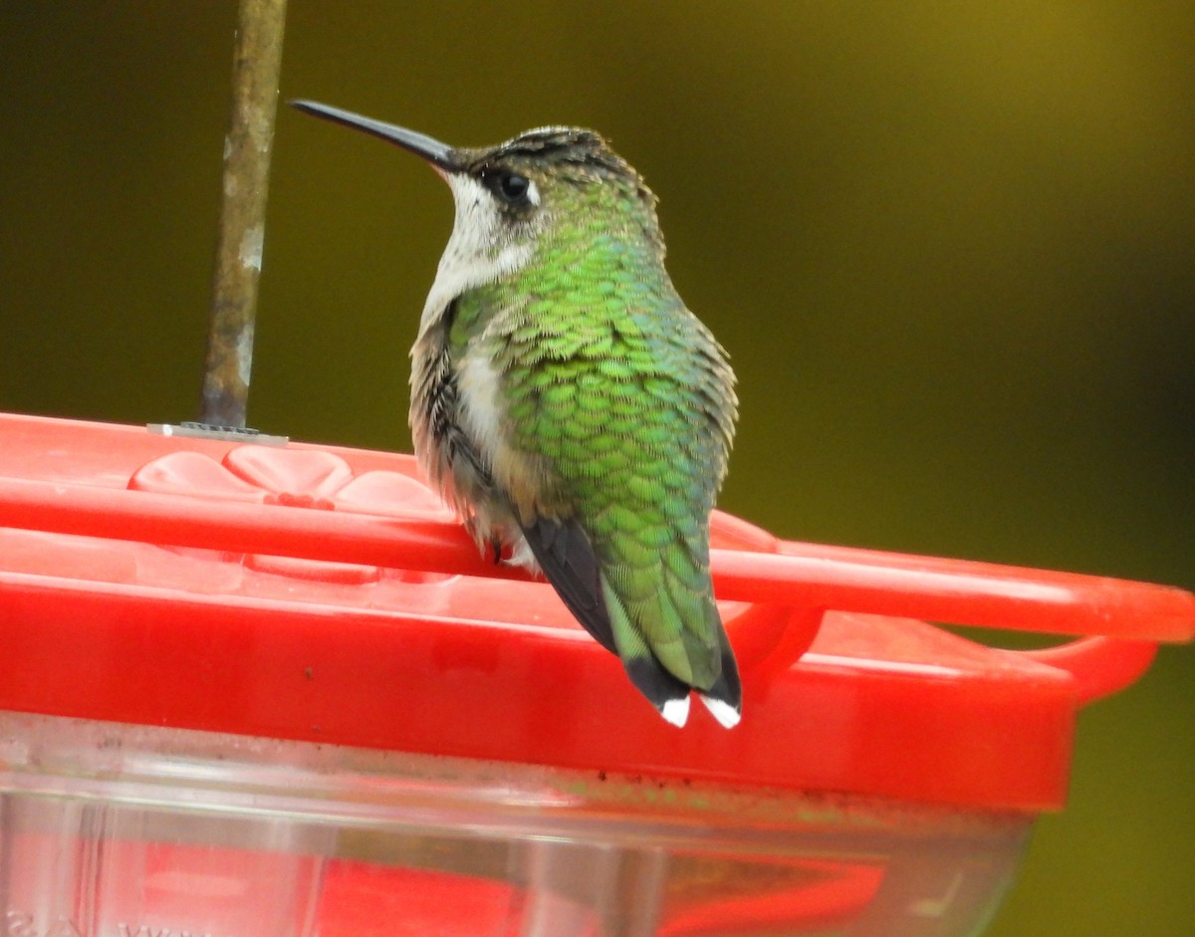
Q: The hummingbird at 579,397 — depth in mm?
A: Roughly 239 millimeters
Q: Could you tell me the width of the hummingbird at 579,397 in mm?
A: Roughly 31 millimeters
